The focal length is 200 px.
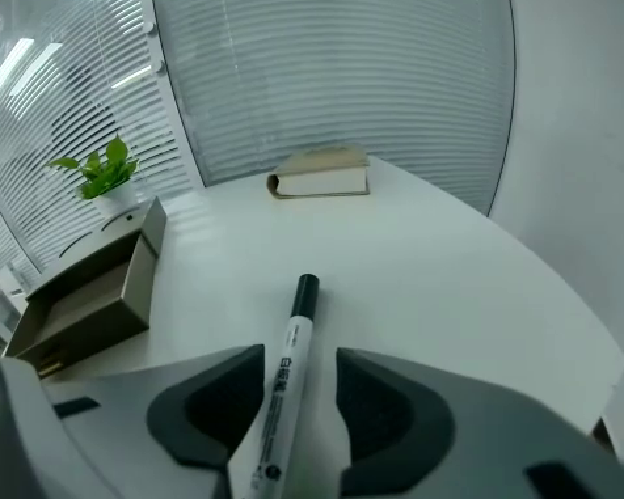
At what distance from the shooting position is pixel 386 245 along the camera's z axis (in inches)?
7.69

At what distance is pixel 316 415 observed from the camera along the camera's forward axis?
0.086m

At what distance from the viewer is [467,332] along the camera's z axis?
109mm

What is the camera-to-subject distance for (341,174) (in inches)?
11.44

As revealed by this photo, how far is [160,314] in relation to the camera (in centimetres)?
15.5

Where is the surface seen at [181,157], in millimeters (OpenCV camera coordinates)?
(-343, -244, 439)

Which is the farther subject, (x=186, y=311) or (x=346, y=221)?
(x=346, y=221)

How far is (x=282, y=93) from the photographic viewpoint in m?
0.411

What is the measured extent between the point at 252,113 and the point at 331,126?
204mm

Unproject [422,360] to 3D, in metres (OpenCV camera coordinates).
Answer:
(0.068, 0.067, 0.101)

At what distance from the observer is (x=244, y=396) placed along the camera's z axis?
0.074m

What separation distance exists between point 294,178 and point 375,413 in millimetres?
308

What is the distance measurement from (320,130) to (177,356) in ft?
1.801

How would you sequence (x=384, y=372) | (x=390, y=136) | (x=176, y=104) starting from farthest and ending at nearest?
(x=390, y=136)
(x=176, y=104)
(x=384, y=372)

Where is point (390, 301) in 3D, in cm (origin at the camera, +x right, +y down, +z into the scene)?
(5.9, 3.9, 14.1)

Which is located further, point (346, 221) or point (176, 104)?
point (176, 104)

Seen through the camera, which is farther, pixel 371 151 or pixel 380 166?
pixel 371 151

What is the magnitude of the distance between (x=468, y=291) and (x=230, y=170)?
0.564 metres

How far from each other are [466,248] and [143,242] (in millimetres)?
377

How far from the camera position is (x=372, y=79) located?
1.358 feet

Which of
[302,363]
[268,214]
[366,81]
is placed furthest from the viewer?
[366,81]

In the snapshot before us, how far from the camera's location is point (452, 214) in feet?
0.745

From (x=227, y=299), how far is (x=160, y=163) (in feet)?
1.703
